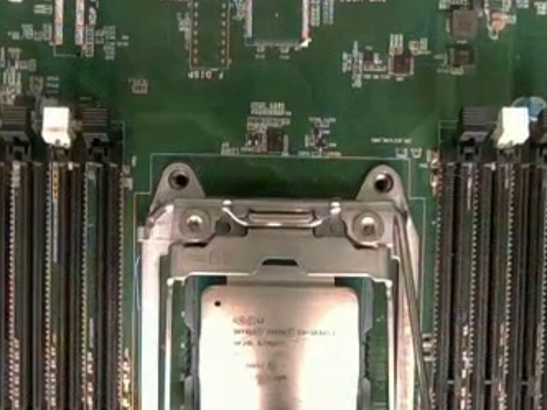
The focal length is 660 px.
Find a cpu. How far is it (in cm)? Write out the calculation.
Pixel: (277, 356)
Edge pixels: (195, 354), (361, 357)
Span in the image = sqrt((361 - 195)^2 + (357 - 354)^2) = 166 px
Physical span ≈ 4.5 cm
Distance from the camera = focal length * physical span / span in the image = 660 * 4.5 / 166 = 17.9 cm
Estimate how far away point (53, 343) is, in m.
0.182
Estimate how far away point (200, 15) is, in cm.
18.1
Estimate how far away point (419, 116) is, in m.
0.183
